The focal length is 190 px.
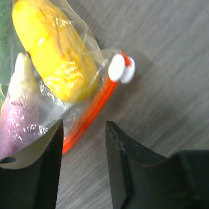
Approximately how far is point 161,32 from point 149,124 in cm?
6.6

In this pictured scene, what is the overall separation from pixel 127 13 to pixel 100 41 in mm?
31

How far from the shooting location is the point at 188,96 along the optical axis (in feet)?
0.425

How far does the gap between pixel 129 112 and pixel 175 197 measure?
112 millimetres

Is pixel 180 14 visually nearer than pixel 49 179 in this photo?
No

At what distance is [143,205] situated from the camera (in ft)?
0.205

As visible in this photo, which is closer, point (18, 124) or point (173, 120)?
point (173, 120)

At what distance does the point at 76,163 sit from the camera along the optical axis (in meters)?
0.190

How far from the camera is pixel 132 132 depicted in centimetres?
15.3

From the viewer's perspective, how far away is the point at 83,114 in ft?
0.496

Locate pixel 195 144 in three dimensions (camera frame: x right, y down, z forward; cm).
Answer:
(5.9, 2.6, 12.9)

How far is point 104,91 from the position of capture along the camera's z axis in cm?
13.6

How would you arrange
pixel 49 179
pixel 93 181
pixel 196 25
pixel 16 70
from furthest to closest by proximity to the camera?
pixel 93 181
pixel 16 70
pixel 196 25
pixel 49 179

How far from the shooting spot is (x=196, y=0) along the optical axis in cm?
12.4

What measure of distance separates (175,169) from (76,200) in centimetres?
17.6

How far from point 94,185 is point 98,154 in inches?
1.19

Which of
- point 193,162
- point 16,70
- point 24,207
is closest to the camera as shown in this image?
point 193,162

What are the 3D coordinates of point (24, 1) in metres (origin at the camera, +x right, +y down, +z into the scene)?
(-0.063, -0.081, 0.145)

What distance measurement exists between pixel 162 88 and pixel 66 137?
87 mm

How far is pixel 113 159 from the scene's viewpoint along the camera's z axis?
10.8cm

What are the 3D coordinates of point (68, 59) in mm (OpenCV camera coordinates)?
(-25, -32, 133)

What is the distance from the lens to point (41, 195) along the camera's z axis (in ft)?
0.233
